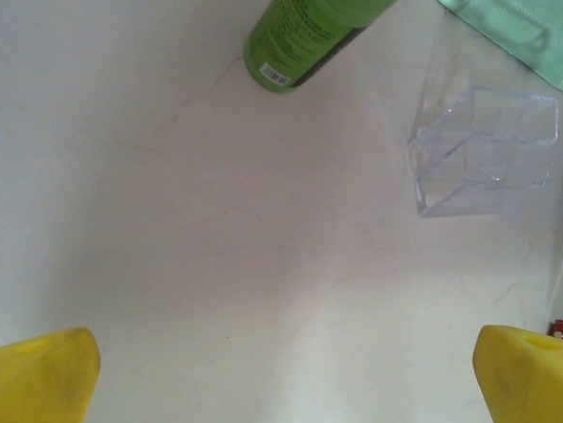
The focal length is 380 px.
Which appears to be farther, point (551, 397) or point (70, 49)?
point (70, 49)

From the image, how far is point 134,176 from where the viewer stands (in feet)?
0.69

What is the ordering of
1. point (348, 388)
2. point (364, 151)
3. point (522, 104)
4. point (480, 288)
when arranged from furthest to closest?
point (522, 104), point (480, 288), point (364, 151), point (348, 388)

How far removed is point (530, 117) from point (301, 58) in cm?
30.2

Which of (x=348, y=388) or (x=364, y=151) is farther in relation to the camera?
(x=364, y=151)

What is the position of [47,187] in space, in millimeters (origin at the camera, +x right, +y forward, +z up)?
(-121, 191, 13)

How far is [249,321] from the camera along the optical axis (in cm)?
22.9

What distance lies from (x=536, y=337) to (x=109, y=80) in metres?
0.23

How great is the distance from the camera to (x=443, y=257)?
1.004ft

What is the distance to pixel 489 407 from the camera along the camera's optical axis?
9.0cm

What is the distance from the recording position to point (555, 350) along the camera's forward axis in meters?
0.08

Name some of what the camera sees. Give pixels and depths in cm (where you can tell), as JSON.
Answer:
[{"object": "mint-green case", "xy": [517, 16], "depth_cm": 33.7}, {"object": "clear plastic box", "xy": [484, 149]}, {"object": "green bottle", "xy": [316, 26], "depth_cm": 18.8}]

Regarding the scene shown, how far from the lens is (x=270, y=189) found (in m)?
0.25

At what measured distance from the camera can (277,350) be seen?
0.23 meters

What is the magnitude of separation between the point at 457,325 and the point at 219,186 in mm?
222

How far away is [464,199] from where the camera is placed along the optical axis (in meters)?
0.33

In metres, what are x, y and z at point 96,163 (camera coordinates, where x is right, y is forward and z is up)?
(-0.101, 0.202, 0.026)

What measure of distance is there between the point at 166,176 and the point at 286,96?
0.10 meters
